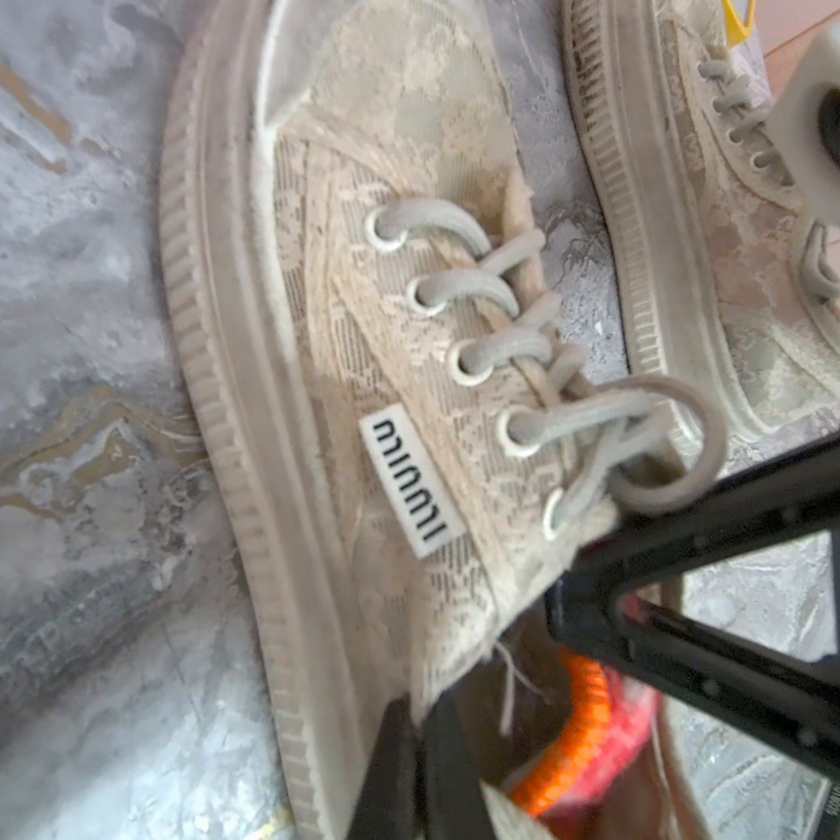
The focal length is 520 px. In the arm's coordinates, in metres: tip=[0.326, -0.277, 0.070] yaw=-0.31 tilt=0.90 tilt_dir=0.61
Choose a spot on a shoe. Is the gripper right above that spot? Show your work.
Shoe: at (397, 189)
Spot straight below the gripper: (358, 690)
Offset right in the image ≈ 0.003 m
Offset up in the image ≈ 0.108 m
Image right, in the arm's axes = (cos(yaw), sin(yaw)) = (cos(-0.31), sin(-0.31)) = (0.952, -0.305)
Image up, in the arm's axes = (-sin(yaw), cos(yaw)) = (0.305, 0.952)
Move = offset right × image right + offset up × image up = 0.003 × (0.952, -0.305) + 0.108 × (0.305, 0.952) = (0.036, 0.102) m
Goal = tip + move = (0.326, -0.277) + (0.036, 0.102) = (0.362, -0.175) m
Length of the move = √(0.036² + 0.102²) = 0.108 m
Lined up (within 0.02 m)? 0.108 ≥ 0.02, so no
